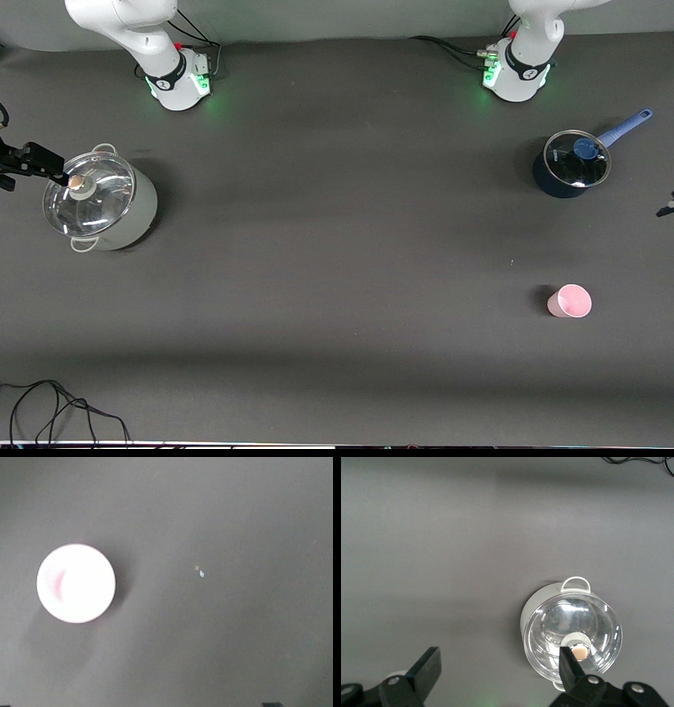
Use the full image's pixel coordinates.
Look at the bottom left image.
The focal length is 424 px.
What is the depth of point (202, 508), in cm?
54.4
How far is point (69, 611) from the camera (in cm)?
44.4
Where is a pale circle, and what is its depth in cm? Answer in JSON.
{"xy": [75, 583], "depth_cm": 48.6}
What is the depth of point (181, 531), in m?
0.54
